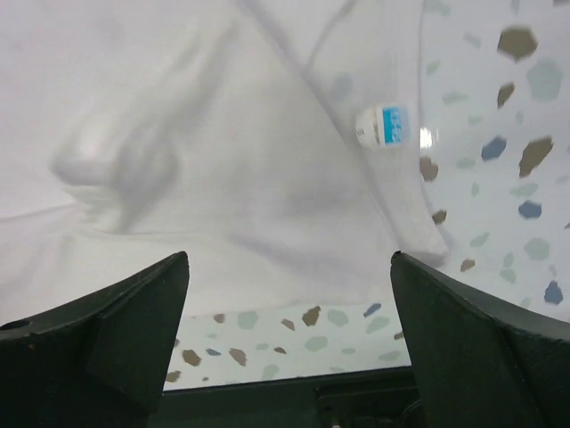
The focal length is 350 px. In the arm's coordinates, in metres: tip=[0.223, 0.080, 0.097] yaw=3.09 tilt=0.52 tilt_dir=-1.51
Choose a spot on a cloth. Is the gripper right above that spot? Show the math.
Cloth: pixel (163, 128)
Spot straight below the gripper: (298, 199)
Error right in the image ≈ -0.083 m
Error up in the image ≈ 0.046 m
Image right, in the arm's axes = (cos(yaw), sin(yaw)) = (cos(3.09), sin(3.09)) = (-0.999, 0.052)
Image up, in the arm's axes = (-sin(yaw), cos(yaw)) = (-0.052, -0.999)
Move = error right × image right + error up × image up = -0.083 × (-0.999, 0.052) + 0.046 × (-0.052, -0.999) = (0.081, -0.050) m
New position = tip + move = (0.223, 0.080) + (0.081, -0.050) = (0.304, 0.030) m
Distance to move = √(0.081² + (-0.050)²) = 0.095 m
Lined up (within 0.02 m)? 0.095 ≥ 0.02, so no
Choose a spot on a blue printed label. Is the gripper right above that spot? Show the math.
Blue printed label: pixel (396, 127)
Spot straight below the gripper: (298, 199)
Error right in the image ≈ 0.059 m
Error up in the image ≈ 0.047 m
Image right, in the arm's axes = (cos(yaw), sin(yaw)) = (cos(3.09), sin(3.09)) = (-0.999, 0.052)
Image up, in the arm's axes = (-sin(yaw), cos(yaw)) = (-0.052, -0.999)
Move = error right × image right + error up × image up = 0.059 × (-0.999, 0.052) + 0.047 × (-0.052, -0.999) = (-0.061, -0.044) m
New position = tip + move = (0.223, 0.080) + (-0.061, -0.044) = (0.162, 0.036) m
Distance to move = √((-0.061)² + (-0.044)²) = 0.075 m
Lined up (within 0.02 m)? 0.075 ≥ 0.02, so no
